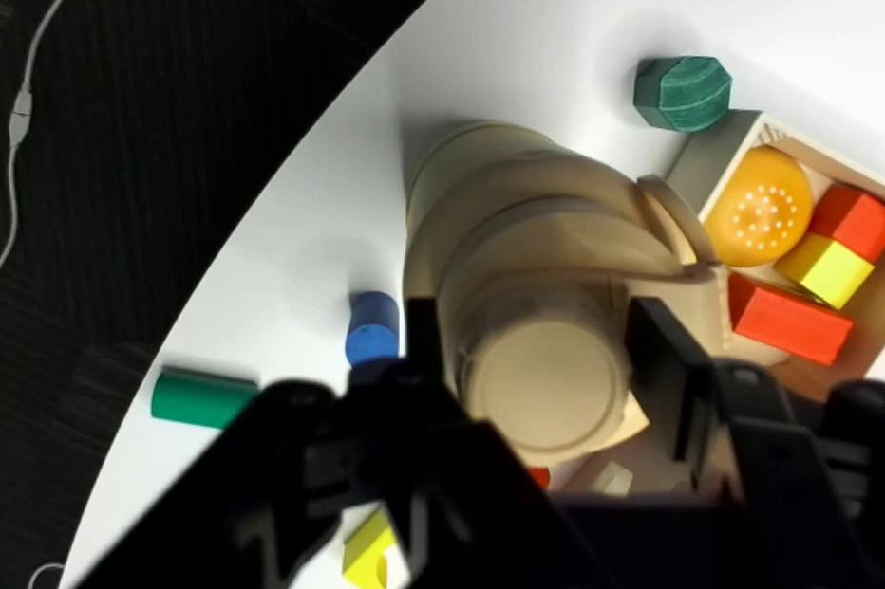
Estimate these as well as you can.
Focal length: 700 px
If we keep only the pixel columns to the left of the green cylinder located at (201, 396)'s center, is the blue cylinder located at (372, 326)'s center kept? no
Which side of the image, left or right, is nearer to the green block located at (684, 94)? right
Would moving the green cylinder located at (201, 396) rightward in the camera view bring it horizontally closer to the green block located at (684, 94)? yes
